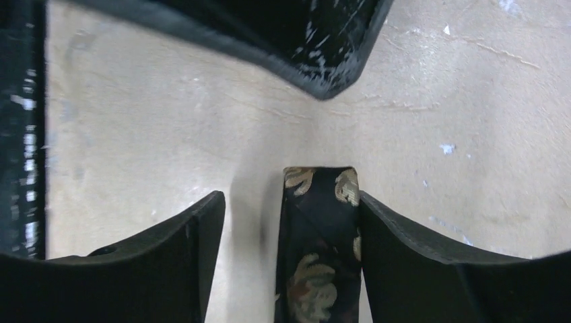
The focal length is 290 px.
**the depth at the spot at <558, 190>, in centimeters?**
about 16.0cm

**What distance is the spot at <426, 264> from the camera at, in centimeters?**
about 6.8cm

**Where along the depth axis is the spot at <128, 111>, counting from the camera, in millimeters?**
about 163mm

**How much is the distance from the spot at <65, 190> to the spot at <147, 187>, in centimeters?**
about 4.8cm

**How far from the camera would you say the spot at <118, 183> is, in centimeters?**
about 16.6cm

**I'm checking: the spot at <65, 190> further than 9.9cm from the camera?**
yes

